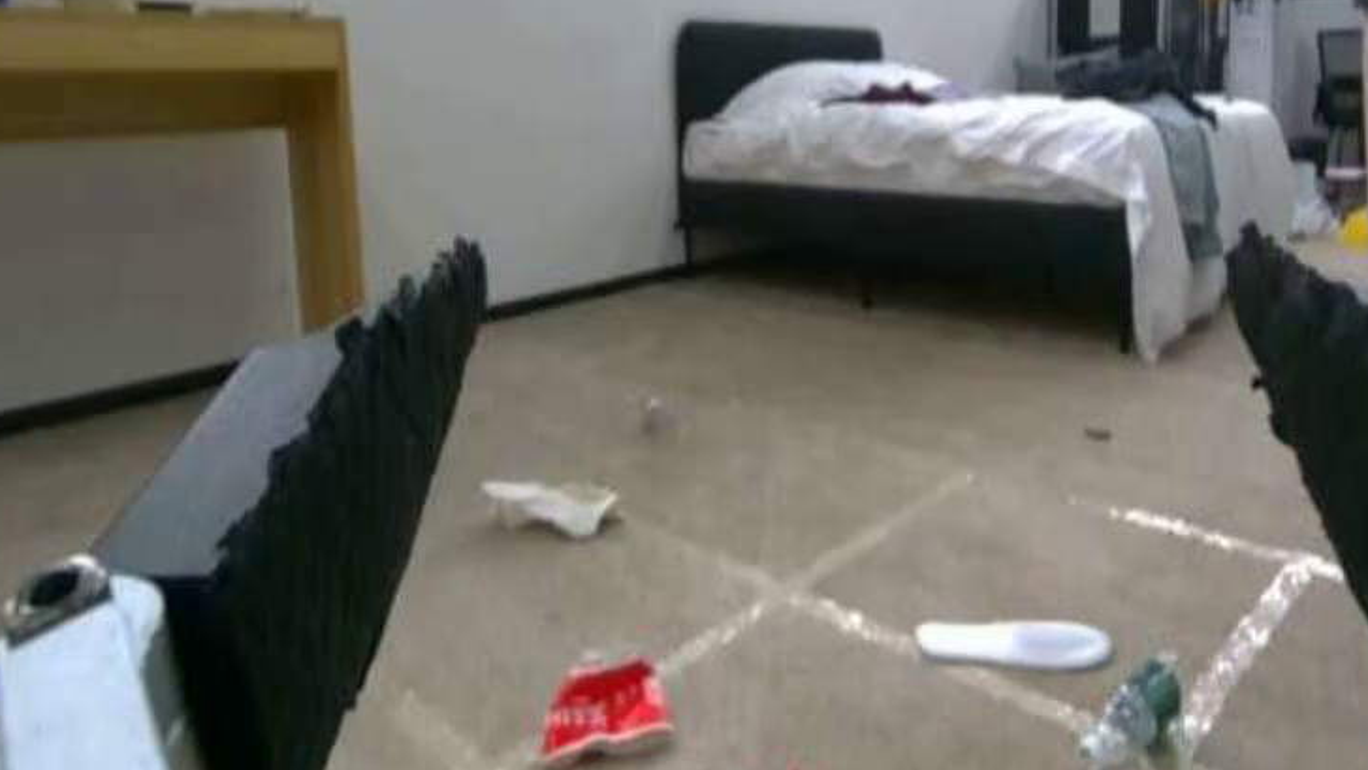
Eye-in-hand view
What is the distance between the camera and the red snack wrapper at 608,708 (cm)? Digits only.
115.4
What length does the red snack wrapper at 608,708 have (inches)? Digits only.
5.9
